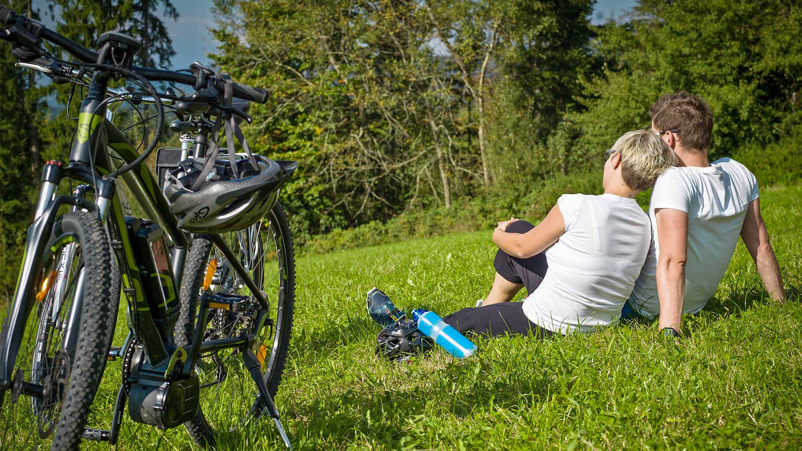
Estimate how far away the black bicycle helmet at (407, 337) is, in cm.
306.6
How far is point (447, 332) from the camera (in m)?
3.000
